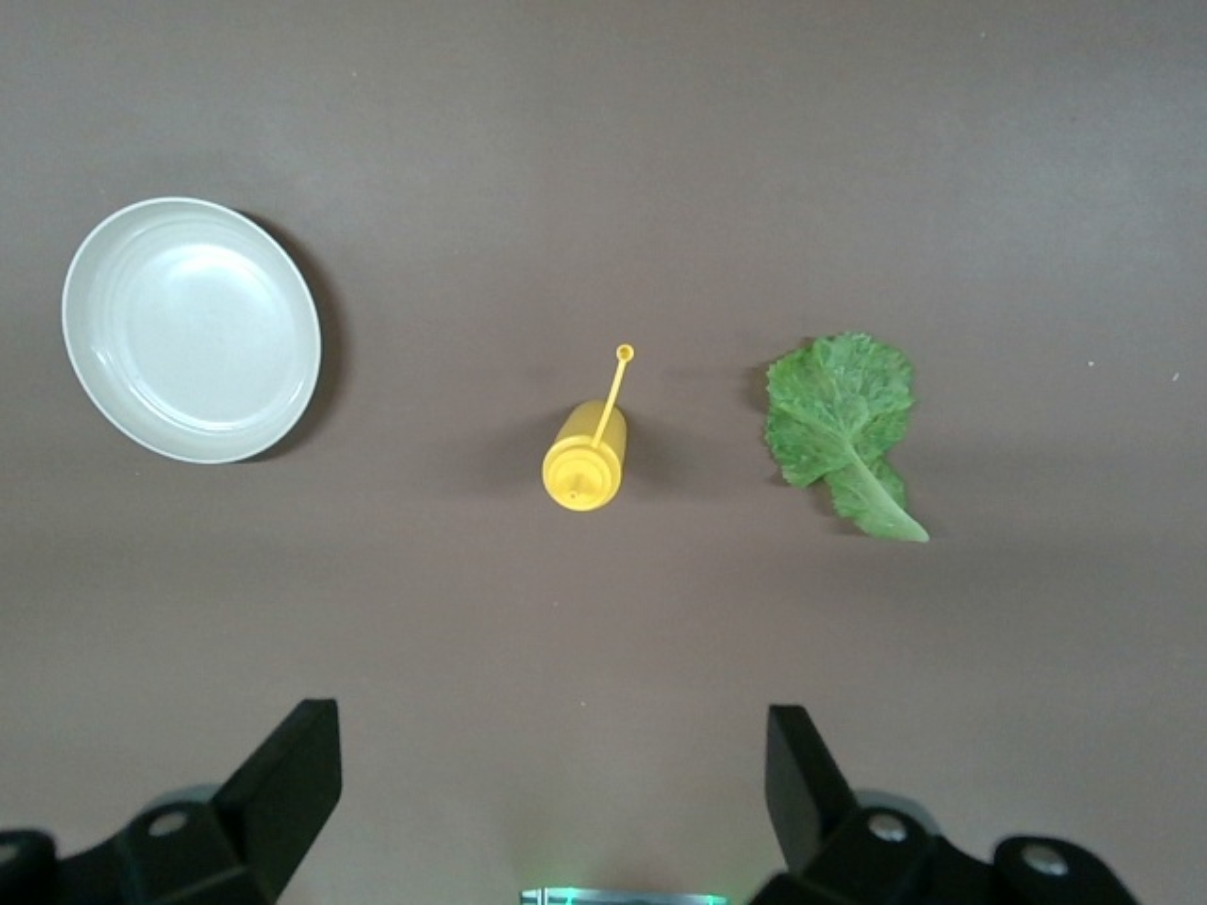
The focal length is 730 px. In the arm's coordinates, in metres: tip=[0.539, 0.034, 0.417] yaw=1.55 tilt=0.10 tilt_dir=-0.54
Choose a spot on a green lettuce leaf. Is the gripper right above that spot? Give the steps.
Green lettuce leaf: pixel (840, 394)
Spot straight below the gripper: (608, 463)
Offset right in the picture: about 0.168 m
Offset up in the picture: about 0.023 m
Picture right, in the arm's axes = (cos(yaw), sin(yaw)) = (cos(1.55), sin(1.55)) = (0.021, 1.000)
Picture up, in the arm's axes = (-sin(yaw), cos(yaw)) = (-1.000, 0.021)
Move = offset right * picture right + offset up * picture up = 0.168 * (0.021, 1.000) + 0.023 * (-1.000, 0.021) = (-0.019, 0.168) m
Target = tip + move = (0.539, 0.034) + (-0.019, 0.168) = (0.520, 0.202) m
Length of the move = sqrt((-0.019)^2 + 0.168^2) = 0.169 m
Lined up (within 0.02 m)? 0.169 >= 0.02, so no
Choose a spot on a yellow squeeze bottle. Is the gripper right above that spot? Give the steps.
Yellow squeeze bottle: pixel (585, 460)
Spot straight below the gripper: (608, 463)
Offset right in the picture: about -0.013 m
Offset up in the picture: about 0.003 m
Picture right, in the arm's axes = (cos(yaw), sin(yaw)) = (cos(1.55), sin(1.55)) = (0.021, 1.000)
Picture up, in the arm's axes = (-sin(yaw), cos(yaw)) = (-1.000, 0.021)
Move = offset right * picture right + offset up * picture up = -0.013 * (0.021, 1.000) + 0.003 * (-1.000, 0.021) = (-0.003, -0.013) m
Target = tip + move = (0.539, 0.034) + (-0.003, -0.013) = (0.536, 0.021) m
Length of the move = sqrt((-0.003)^2 + (-0.013)^2) = 0.013 m
Lined up (within 0.02 m)? 0.013 < 0.02, so yes
